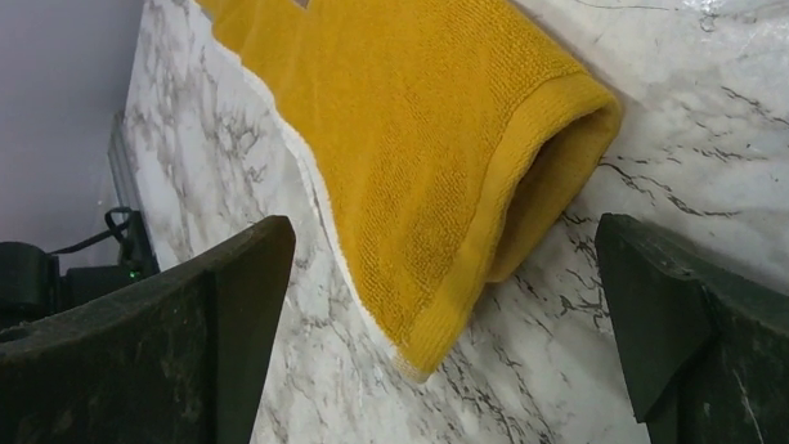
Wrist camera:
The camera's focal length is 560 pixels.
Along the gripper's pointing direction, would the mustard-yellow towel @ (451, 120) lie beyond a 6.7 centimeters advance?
No.
